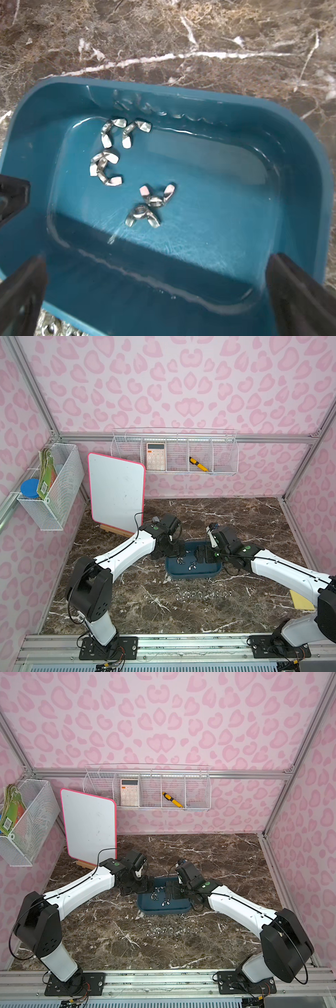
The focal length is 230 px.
the box at (323, 183) forward offset from fingertips along the gripper's pointing direction: 41 mm
the box at (323, 183) lateral offset from jaws: right: 93 mm
vertical aim offset for the box at (323, 183), gripper frame: up: 12 mm
